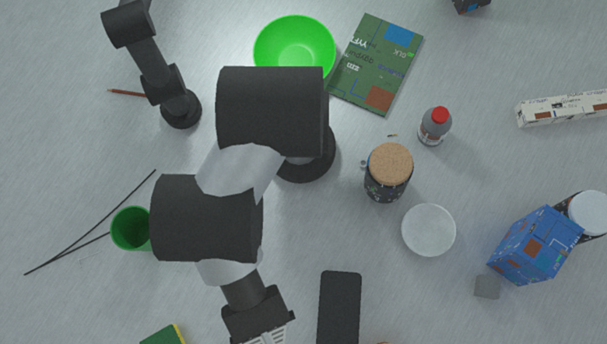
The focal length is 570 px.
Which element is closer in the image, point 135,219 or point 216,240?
point 216,240

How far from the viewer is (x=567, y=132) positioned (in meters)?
1.088

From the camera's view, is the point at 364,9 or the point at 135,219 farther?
the point at 364,9

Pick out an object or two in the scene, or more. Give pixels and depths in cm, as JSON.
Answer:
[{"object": "jar", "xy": [387, 172], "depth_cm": 93.8}, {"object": "block", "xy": [487, 286], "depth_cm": 98.8}, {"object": "box", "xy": [566, 107], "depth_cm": 106.1}, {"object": "cup", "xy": [131, 229], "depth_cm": 105.7}]

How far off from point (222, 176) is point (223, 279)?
0.124 metres

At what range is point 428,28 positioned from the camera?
1.164 metres

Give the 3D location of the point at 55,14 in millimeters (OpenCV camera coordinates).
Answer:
(-536, -341, 1226)

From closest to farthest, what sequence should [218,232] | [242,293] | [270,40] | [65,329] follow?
[218,232]
[242,293]
[65,329]
[270,40]

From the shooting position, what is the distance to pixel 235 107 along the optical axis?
23.91 inches

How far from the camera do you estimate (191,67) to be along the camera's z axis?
3.849 feet

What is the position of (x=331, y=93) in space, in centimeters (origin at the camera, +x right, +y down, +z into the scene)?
(5.5, -15.7, 113.8)

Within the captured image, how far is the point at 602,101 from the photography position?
1060mm

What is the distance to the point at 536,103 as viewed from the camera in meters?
1.067

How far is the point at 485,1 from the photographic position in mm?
1151

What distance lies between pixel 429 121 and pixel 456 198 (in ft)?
0.537

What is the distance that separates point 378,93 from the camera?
44.15 inches

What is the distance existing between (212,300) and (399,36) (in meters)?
0.637

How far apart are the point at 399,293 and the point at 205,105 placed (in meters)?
0.528
